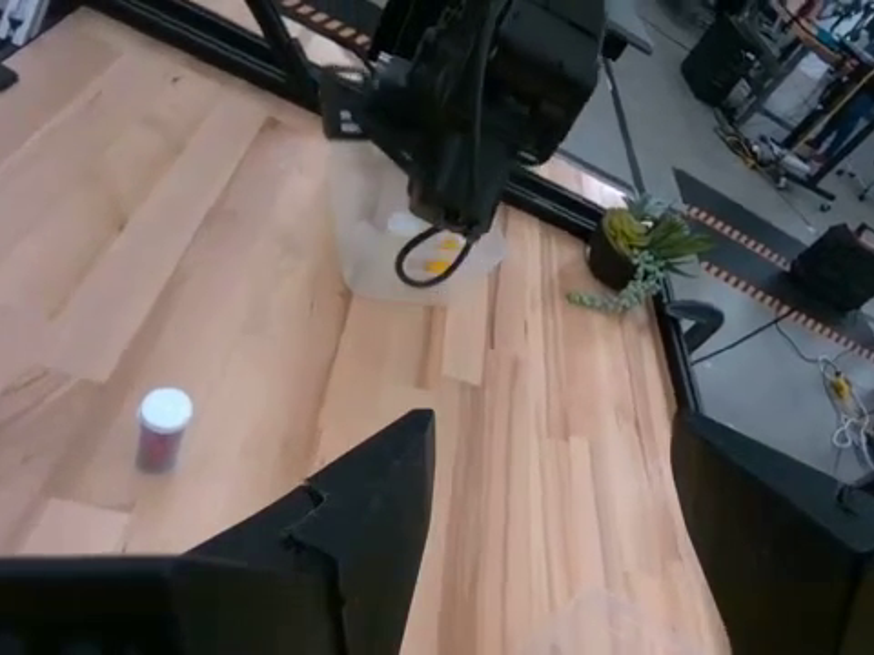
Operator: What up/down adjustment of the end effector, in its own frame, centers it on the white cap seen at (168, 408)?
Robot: Down: 10.2 centimetres.
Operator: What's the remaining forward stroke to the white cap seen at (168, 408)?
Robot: 20.1 centimetres.
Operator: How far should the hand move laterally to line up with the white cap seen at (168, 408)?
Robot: Left: 20.2 centimetres.
